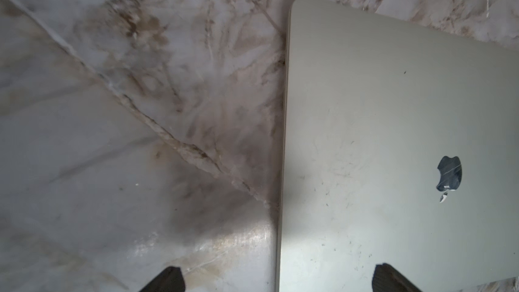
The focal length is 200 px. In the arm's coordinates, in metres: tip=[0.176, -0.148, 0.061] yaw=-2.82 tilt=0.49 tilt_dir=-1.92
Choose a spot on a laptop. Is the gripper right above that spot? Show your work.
Laptop: at (419, 125)
Spot straight below the gripper: (256, 229)
Offset right in the image ≈ 0.132 m
Offset up in the image ≈ 0.069 m
Image right, in the arm's axes = (cos(yaw), sin(yaw)) = (cos(-2.82), sin(-2.82)) = (-0.949, -0.316)
Image up, in the arm's axes = (-sin(yaw), cos(yaw)) = (0.316, -0.949)
Move = offset right × image right + offset up × image up = 0.132 × (-0.949, -0.316) + 0.069 × (0.316, -0.949) = (-0.103, -0.107) m
Target = tip + move = (0.176, -0.148) + (-0.103, -0.107) = (0.073, -0.255) m
Distance to move = √((-0.103)² + (-0.107)²) = 0.149 m
Lined up (within 0.02 m)? 0.149 ≥ 0.02, so no
